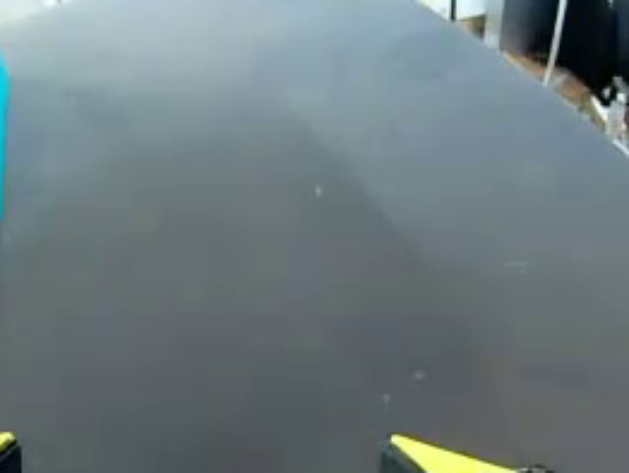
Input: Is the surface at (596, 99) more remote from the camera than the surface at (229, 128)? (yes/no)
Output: yes
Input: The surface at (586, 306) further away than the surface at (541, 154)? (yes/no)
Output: no
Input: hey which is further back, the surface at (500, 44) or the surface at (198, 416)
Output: the surface at (500, 44)
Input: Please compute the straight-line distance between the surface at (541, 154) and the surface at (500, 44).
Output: about 181.2 centimeters
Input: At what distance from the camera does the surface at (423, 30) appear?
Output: about 66.8 centimeters
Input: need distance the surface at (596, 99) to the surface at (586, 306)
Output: about 189.7 centimeters
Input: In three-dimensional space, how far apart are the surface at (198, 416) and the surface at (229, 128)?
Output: about 31.4 centimeters
